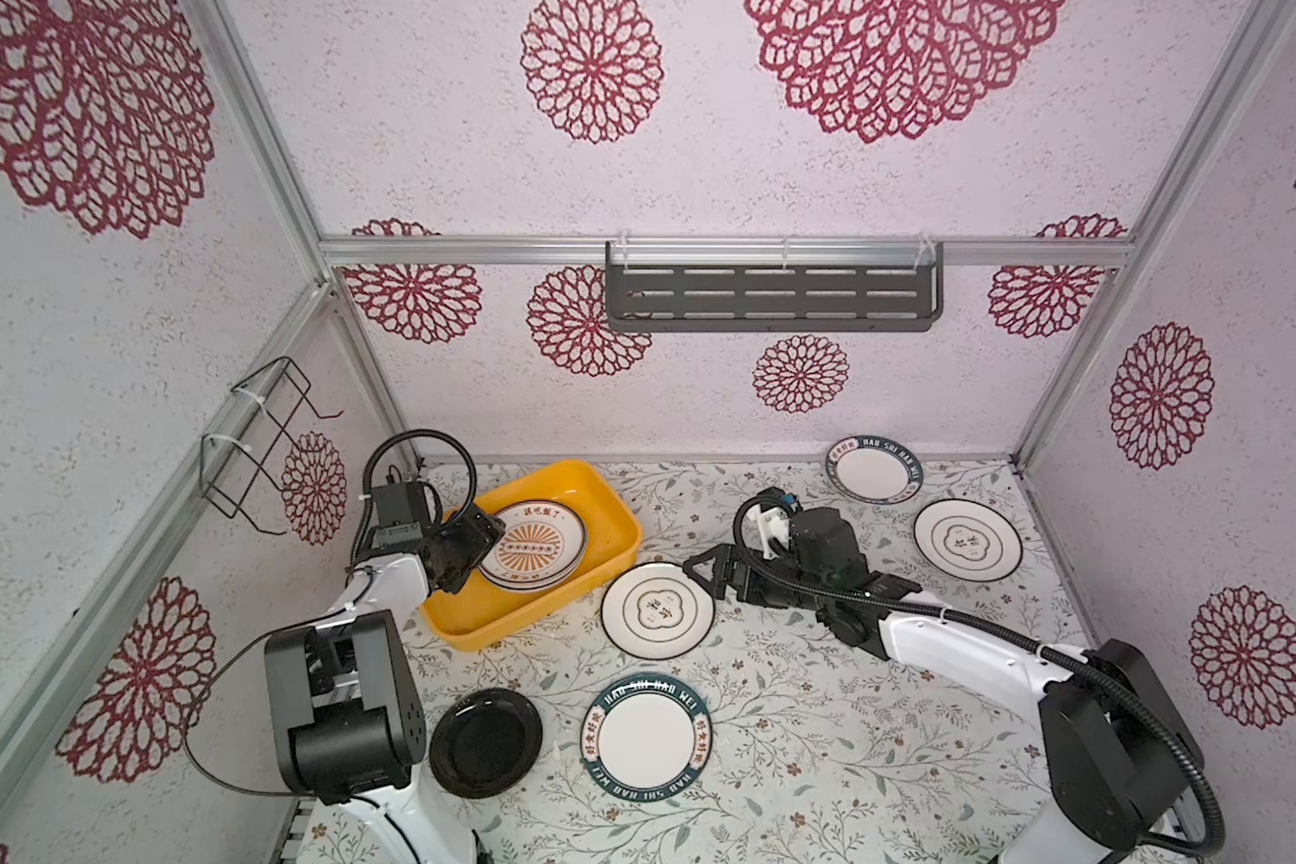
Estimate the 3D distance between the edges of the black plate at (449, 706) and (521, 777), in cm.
14.7
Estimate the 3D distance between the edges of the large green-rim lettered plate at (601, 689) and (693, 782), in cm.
18.1
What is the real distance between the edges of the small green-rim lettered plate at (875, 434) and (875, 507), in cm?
17.0
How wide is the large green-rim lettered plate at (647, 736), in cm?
17.5
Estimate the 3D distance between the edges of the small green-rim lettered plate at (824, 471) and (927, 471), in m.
0.194
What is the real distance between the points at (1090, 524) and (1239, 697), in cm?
36.6
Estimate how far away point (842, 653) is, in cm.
98.2
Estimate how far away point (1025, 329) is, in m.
1.089
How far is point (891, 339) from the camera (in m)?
1.106
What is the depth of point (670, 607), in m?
1.030
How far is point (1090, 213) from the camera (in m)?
0.939
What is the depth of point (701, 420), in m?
1.234
